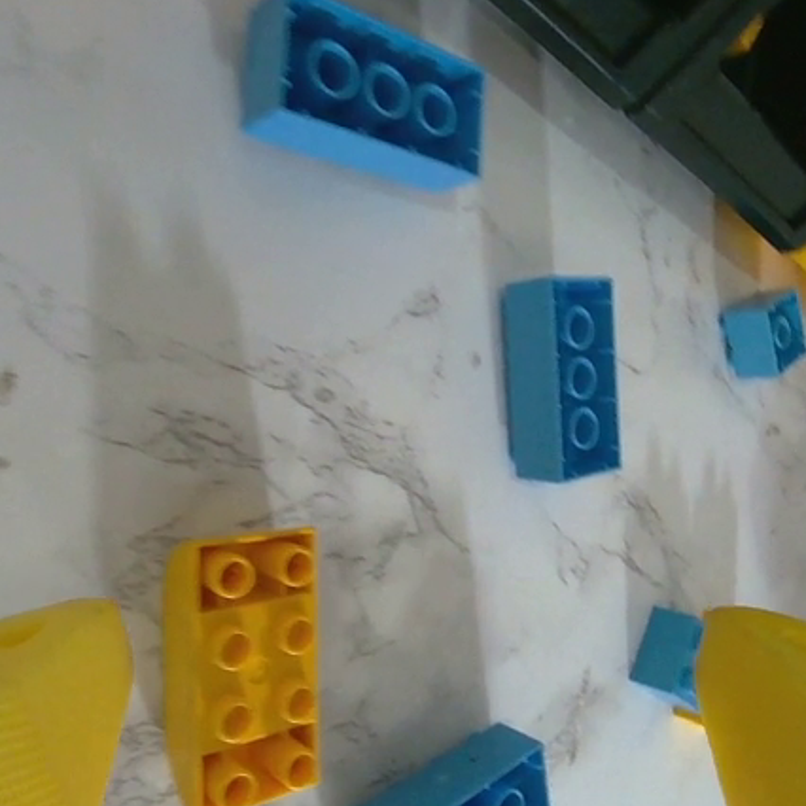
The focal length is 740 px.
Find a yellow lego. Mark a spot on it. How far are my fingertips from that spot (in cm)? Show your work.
Where the fingertips would meet: at (413, 642), depth ≈ 9.5 cm
Yellow lego: at (243, 725), depth ≈ 16.4 cm
Forward = object depth − fingertip depth = 16.4 − 9.5 = 6.9 cm
Right of the fingertips ≈ -3.7 cm
Down from the fingertips ≈ 4.0 cm
Total distance = √(forward² + right² + down²) = √(6.9² + (-3.7)² + 4.0²) = 8.8 cm
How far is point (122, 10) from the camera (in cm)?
16.7
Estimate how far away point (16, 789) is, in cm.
7.1
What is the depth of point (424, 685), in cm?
22.6
